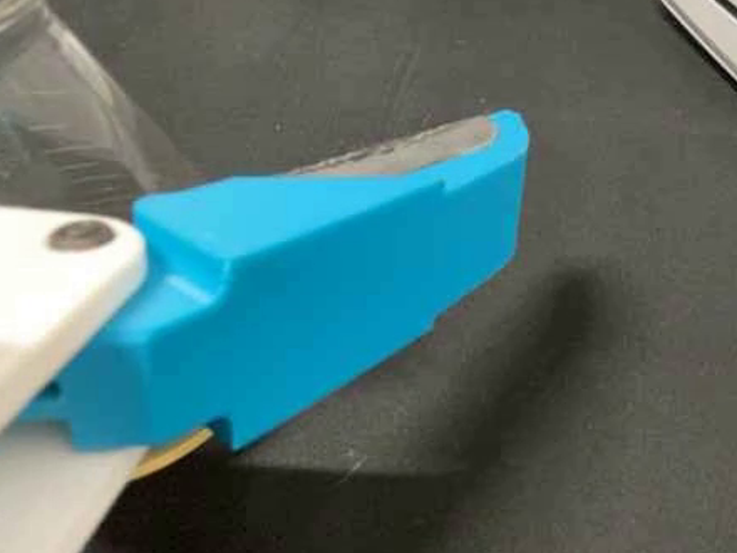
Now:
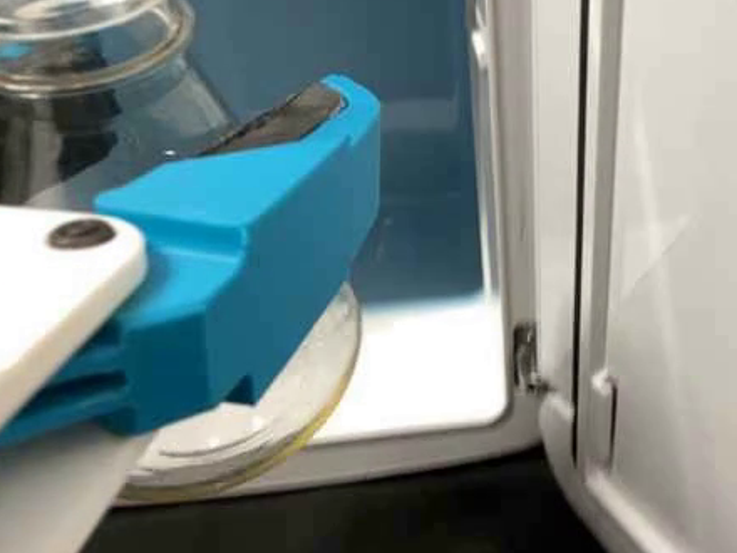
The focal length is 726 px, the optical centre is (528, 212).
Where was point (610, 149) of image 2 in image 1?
out of view
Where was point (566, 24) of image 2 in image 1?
out of view
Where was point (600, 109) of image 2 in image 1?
out of view
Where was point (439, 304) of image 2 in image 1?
out of view
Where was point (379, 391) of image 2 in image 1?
out of view
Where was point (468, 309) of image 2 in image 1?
out of view
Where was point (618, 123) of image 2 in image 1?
out of view
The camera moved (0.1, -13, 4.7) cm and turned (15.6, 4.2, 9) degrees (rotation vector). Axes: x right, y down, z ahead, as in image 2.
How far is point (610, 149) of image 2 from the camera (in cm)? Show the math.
Match in image 1: out of view, so can't triangulate
Depth ≈ 23.0 cm
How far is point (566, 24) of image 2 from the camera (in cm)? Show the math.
Match in image 1: out of view, so can't triangulate
Depth ≈ 22.6 cm
